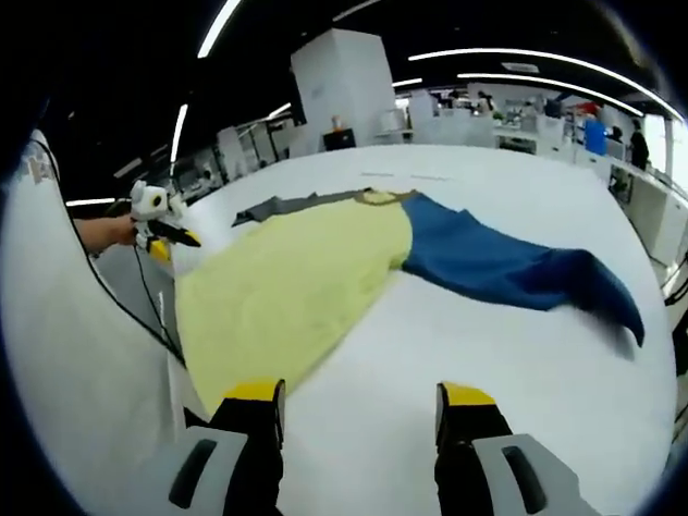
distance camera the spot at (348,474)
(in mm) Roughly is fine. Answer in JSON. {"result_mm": 88}
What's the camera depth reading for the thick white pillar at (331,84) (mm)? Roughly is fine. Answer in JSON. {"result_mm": 2556}
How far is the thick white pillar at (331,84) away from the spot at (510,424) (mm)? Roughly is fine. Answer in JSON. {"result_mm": 3555}
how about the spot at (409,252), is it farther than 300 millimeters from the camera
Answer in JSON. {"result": false}
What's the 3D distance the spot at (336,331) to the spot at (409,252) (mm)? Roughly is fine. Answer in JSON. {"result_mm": 123}
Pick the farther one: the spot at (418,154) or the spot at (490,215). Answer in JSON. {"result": "spot at (418,154)"}
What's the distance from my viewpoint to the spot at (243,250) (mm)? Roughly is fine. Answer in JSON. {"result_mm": 383}
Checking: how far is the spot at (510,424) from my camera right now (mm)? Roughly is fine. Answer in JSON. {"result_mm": 83}
